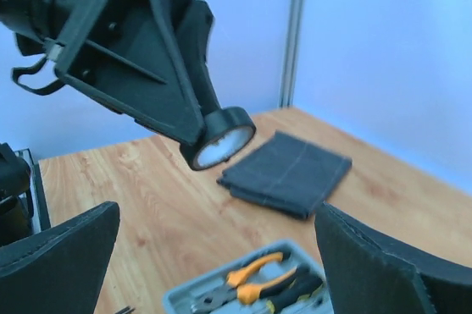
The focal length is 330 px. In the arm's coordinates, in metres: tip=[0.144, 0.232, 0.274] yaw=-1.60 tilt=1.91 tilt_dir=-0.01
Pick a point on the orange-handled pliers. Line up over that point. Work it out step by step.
Orange-handled pliers: at (245, 279)
Going straight down, the gripper lands: below the image
Gap right in the image: about 0.043 m
Gap up in the image: about 0.171 m
Image right, in the arm's axes = (cos(yaw), sin(yaw)) = (cos(-1.60), sin(-1.60)) = (-0.029, -1.000)
Image up, in the arm's axes = (-sin(yaw), cos(yaw)) = (1.000, -0.029)
Move = gap right * image right + gap up * image up = 0.043 * (-0.029, -1.000) + 0.171 * (1.000, -0.029) = (0.170, -0.048) m
Target = tip + move = (0.144, 0.232) + (0.170, -0.048) = (0.314, 0.184) m
Length of the move = sqrt(0.170^2 + (-0.048)^2) = 0.177 m
Already lined up (within 0.02 m)? 0.177 >= 0.02, so no
